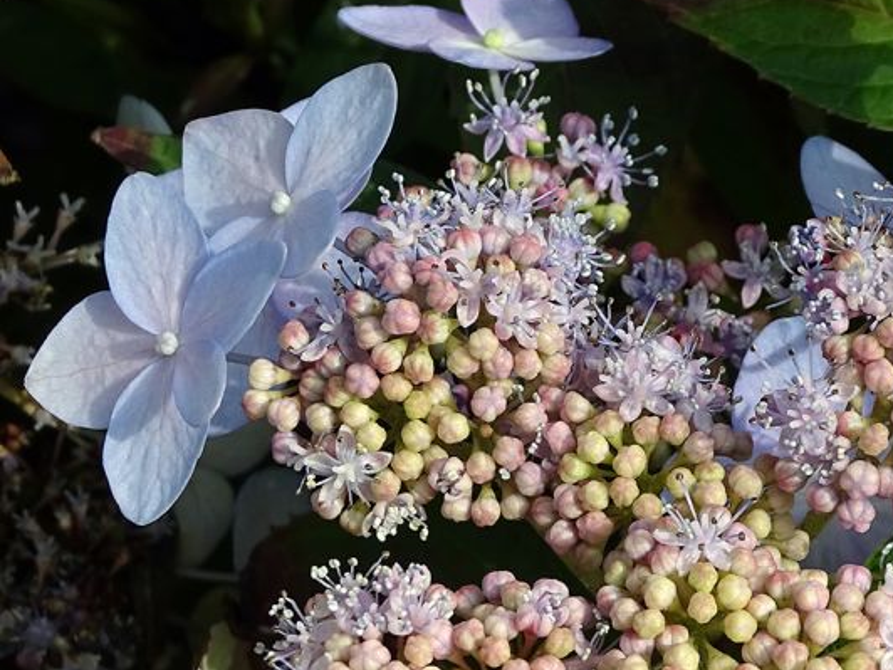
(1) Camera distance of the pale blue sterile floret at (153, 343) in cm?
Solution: roughly 25.6 centimeters
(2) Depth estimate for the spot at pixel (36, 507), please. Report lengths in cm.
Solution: roughly 30.2 centimeters
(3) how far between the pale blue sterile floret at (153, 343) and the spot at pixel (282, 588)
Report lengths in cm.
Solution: roughly 3.3 centimeters
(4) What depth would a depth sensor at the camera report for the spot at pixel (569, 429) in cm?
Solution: roughly 24.3 centimeters
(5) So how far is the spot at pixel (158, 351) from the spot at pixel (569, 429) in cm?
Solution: roughly 4.1 centimeters
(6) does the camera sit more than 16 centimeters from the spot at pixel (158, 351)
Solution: yes
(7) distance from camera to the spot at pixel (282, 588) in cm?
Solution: roughly 27.7 centimeters
